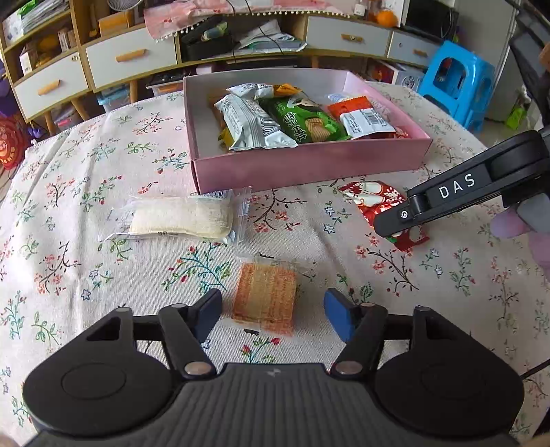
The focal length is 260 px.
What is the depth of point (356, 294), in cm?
17.1
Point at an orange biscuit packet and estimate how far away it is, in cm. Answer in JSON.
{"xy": [263, 297], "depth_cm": 14.4}
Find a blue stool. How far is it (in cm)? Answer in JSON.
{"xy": [457, 79], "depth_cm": 105.7}
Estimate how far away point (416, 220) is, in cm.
12.6
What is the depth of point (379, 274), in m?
0.18
